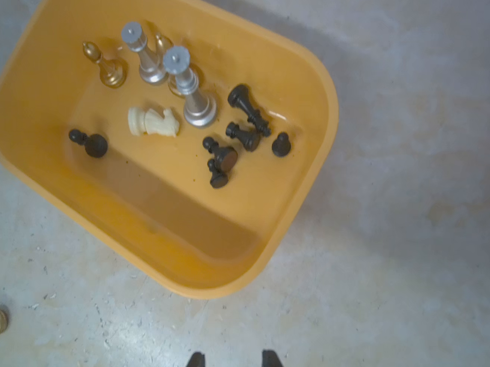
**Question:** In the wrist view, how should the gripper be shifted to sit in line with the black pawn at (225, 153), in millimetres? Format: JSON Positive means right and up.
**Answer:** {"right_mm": -9, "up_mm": 35}

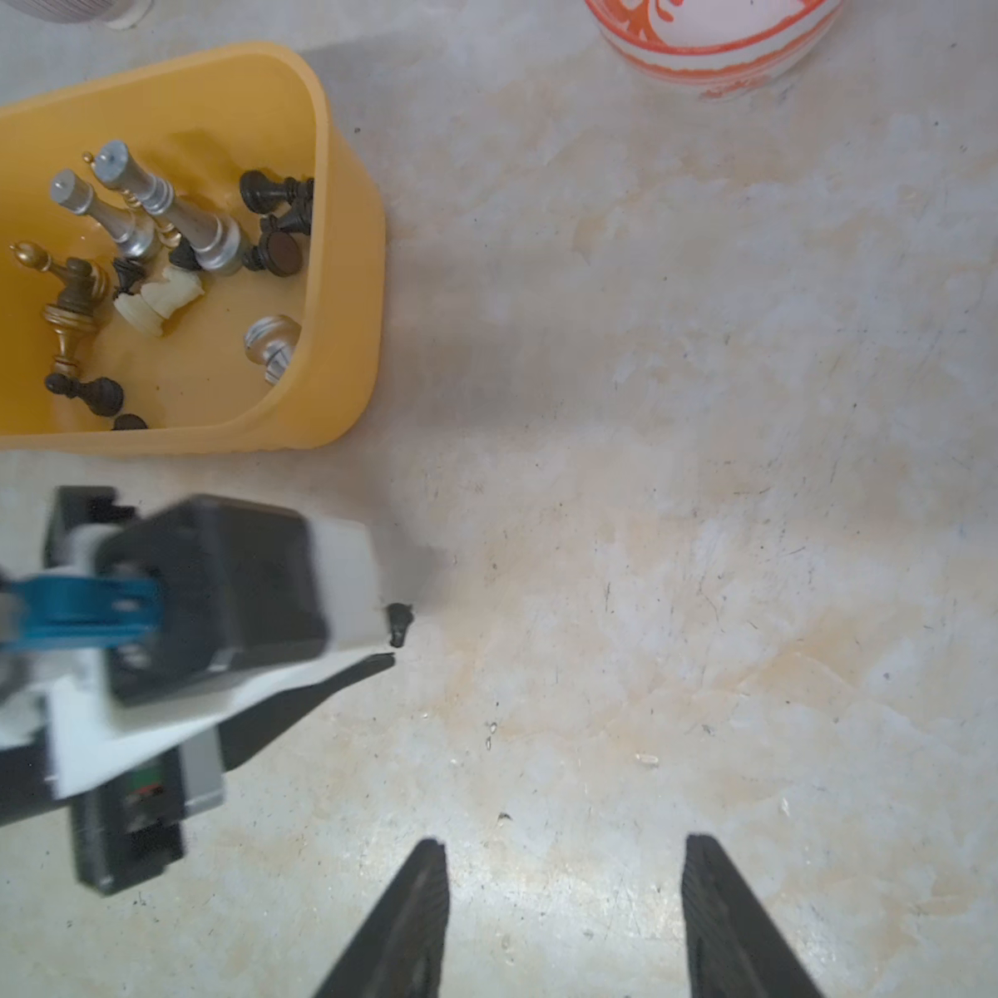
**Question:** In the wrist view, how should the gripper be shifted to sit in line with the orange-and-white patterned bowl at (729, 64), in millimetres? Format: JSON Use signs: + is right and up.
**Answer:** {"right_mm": 57, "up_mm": 136}

